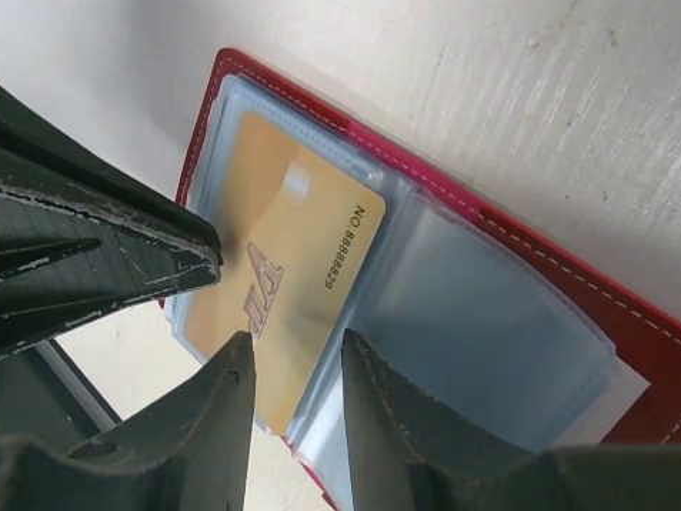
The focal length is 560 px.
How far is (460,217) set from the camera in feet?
0.43

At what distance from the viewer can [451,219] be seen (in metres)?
0.13

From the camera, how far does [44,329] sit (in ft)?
0.50

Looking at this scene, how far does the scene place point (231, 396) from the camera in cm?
9.6

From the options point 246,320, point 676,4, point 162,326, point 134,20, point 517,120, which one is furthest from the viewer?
point 162,326

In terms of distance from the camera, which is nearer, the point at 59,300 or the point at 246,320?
the point at 59,300

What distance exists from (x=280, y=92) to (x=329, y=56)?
19 millimetres

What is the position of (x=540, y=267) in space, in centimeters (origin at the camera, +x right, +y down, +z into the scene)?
(4.3, 0.3, 12.2)

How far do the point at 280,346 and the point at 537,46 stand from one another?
0.348 ft

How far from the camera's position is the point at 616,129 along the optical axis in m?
0.11

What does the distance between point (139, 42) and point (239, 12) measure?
57 mm

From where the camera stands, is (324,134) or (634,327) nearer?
(634,327)

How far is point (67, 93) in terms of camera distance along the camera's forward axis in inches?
9.72

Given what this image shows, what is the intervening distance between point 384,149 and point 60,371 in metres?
0.25

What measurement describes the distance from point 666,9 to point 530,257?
0.05m

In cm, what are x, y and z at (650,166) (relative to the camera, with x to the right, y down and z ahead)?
(5.8, -1.7, 10.8)

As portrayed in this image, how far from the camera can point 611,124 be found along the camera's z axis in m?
0.11

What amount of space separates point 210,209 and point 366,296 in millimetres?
64

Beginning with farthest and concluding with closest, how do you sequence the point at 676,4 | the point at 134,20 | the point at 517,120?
the point at 134,20 > the point at 517,120 > the point at 676,4

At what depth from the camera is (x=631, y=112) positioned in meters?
0.11

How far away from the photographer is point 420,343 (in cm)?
13.9

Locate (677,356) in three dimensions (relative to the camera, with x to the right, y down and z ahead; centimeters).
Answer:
(6.4, 1.9, 10.8)

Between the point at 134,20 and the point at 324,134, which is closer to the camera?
the point at 324,134
